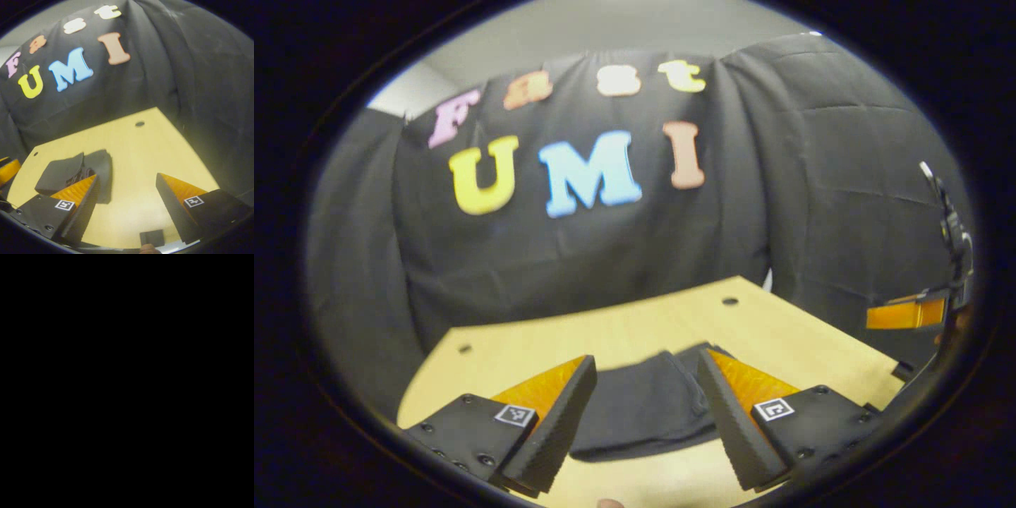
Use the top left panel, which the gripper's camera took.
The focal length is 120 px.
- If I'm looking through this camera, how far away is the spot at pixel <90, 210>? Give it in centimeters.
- About 7.7 centimeters.
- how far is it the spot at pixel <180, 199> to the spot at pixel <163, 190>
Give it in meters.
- About 0.039 meters.
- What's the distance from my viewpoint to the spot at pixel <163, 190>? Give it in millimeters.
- About 106 millimeters.
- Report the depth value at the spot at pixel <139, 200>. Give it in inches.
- About 9.4 inches.
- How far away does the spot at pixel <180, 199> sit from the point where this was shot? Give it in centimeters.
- About 6.9 centimeters.
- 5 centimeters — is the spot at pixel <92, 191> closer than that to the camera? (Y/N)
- N.
